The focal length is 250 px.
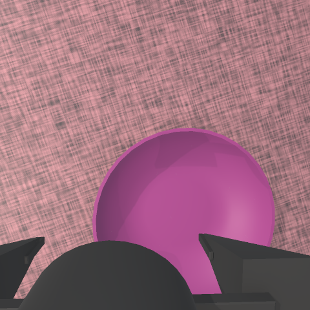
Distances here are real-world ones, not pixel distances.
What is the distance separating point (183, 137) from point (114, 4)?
0.149 m

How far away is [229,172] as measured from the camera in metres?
0.260

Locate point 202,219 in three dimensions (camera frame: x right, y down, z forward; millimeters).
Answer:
(50, 68, 269)

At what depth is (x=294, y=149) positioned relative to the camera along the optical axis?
0.285 metres

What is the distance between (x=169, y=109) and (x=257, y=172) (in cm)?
10.5

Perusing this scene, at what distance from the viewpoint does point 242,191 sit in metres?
0.261

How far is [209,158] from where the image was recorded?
257 millimetres

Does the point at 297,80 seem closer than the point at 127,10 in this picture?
No

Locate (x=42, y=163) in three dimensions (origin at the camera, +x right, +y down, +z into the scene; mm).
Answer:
(-113, 8, 245)

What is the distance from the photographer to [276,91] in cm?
27.8

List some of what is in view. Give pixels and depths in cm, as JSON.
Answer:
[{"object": "bowl", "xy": [184, 199], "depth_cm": 26.5}]

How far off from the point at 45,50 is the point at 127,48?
81 mm

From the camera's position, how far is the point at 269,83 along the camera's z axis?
0.906 ft

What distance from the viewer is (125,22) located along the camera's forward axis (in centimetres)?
25.0

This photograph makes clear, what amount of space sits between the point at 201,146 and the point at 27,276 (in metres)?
0.219

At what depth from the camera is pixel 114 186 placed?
235 millimetres

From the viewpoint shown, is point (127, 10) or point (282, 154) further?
point (282, 154)

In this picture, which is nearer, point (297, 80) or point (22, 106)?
point (22, 106)
